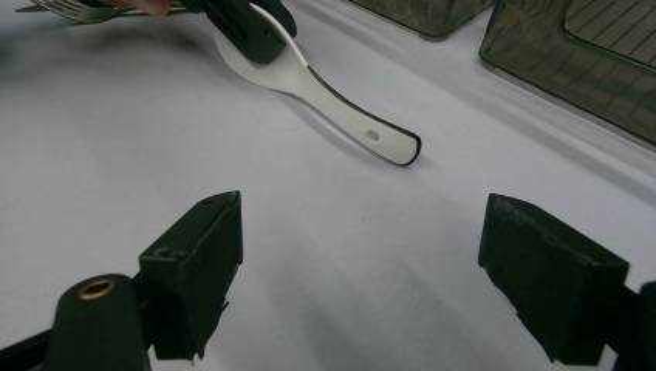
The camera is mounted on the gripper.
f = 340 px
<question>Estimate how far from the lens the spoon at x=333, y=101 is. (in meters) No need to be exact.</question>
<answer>0.17 meters</answer>
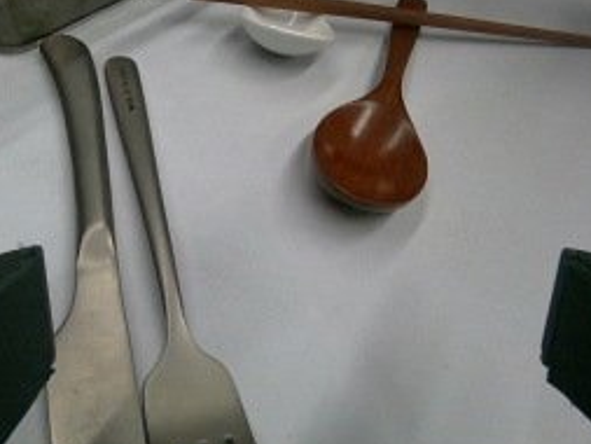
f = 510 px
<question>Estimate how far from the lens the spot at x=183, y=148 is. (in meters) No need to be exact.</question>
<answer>0.18 meters</answer>
